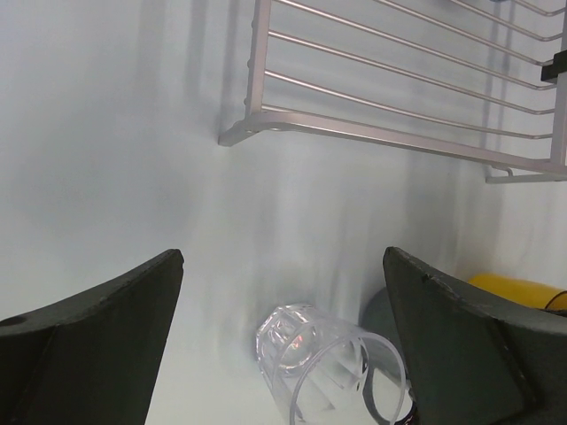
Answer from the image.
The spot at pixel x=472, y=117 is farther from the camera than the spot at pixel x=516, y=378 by 0.300 meters.
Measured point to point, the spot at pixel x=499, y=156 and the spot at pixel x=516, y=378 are 0.230 meters apart.
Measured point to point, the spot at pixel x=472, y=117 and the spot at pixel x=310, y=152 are 0.197 meters apart.
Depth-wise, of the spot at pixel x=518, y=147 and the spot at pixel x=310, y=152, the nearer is the spot at pixel x=310, y=152.
